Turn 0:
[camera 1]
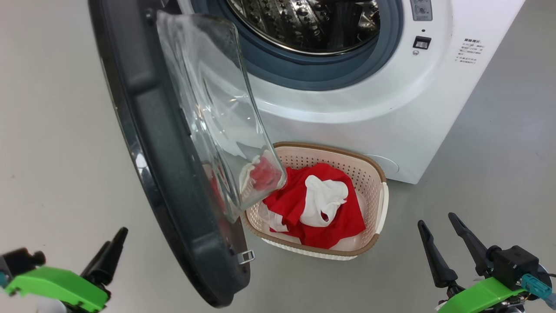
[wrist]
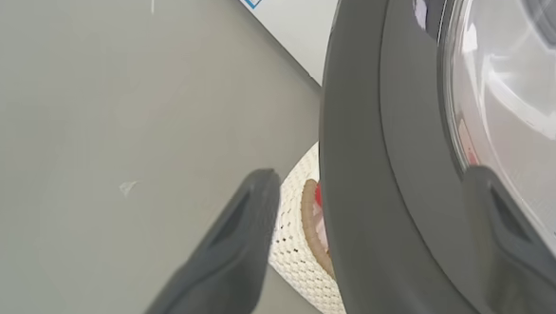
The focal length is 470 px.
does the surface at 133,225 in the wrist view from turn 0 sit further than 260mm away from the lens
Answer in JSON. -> {"estimate": true}
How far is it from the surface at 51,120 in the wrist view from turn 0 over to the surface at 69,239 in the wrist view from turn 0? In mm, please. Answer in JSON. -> {"estimate_mm": 119}
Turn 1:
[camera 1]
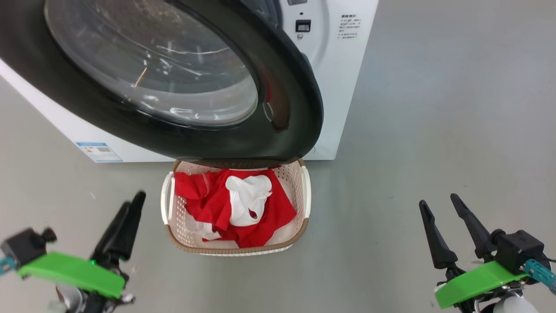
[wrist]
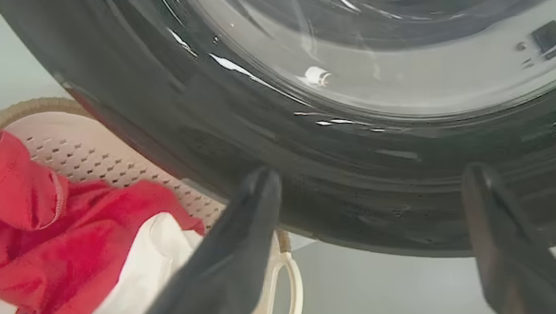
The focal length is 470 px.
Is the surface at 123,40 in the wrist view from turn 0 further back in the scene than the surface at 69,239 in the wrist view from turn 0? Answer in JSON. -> {"estimate": true}
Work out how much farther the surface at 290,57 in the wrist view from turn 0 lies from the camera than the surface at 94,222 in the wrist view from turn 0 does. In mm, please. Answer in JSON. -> {"estimate_mm": 168}
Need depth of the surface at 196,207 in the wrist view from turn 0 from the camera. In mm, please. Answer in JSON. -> {"estimate_mm": 547}
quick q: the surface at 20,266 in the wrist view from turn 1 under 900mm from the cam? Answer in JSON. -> {"estimate": true}
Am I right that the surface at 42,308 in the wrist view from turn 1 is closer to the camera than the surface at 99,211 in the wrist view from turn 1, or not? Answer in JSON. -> {"estimate": true}
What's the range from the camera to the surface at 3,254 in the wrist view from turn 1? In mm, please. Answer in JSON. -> {"estimate_mm": 414}
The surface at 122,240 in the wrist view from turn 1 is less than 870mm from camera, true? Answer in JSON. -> {"estimate": true}
